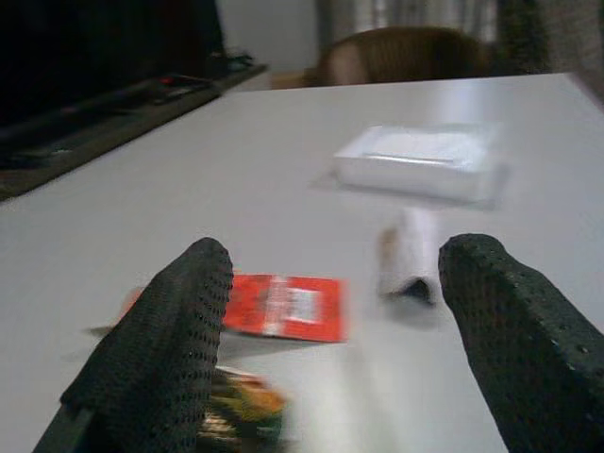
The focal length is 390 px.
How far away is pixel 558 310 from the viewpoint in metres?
0.064

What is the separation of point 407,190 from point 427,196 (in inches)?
0.73

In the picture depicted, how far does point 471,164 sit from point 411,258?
12.3cm

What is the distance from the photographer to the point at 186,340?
6.9 cm

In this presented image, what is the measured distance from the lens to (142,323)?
6.4cm

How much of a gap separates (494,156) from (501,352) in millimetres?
387

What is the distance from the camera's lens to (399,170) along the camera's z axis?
0.345 metres

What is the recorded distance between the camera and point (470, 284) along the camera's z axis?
85 mm

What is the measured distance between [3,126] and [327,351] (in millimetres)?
1059

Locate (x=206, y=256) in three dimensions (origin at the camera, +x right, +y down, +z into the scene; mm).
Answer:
(-23, 6, 88)

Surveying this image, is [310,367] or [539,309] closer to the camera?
[539,309]

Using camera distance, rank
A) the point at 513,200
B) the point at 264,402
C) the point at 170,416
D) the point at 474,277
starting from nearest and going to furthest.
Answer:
the point at 170,416 < the point at 474,277 < the point at 264,402 < the point at 513,200

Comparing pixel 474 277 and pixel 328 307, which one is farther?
pixel 328 307

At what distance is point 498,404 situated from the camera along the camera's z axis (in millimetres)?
74

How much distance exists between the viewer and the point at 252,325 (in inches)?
8.82

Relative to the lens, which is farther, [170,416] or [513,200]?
[513,200]

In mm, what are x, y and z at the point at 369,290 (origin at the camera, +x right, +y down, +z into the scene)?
(43, 40, 253)

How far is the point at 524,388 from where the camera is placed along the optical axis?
6.6cm

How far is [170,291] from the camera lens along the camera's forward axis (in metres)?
0.072

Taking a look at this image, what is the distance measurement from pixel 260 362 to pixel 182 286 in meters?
0.156

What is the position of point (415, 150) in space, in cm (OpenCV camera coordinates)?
(10.5, -7.5, 35.7)

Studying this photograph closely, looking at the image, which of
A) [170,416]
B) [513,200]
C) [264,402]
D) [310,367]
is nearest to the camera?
[170,416]

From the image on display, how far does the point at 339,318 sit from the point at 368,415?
62mm
